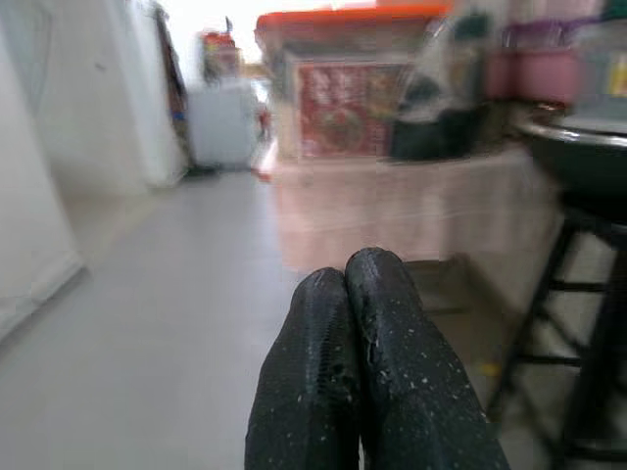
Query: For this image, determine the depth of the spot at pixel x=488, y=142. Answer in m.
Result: Around 0.800 metres.
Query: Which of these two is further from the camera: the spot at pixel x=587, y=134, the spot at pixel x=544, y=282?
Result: The spot at pixel x=544, y=282.
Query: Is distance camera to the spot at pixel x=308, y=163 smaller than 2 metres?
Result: Yes.
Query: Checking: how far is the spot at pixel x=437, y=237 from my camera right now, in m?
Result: Around 0.790 metres.
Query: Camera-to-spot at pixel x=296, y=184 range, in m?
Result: Around 0.734 metres.
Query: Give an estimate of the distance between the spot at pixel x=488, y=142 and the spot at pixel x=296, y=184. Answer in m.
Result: Around 0.397 metres.
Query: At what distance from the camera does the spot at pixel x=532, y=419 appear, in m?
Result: Around 0.861 metres.
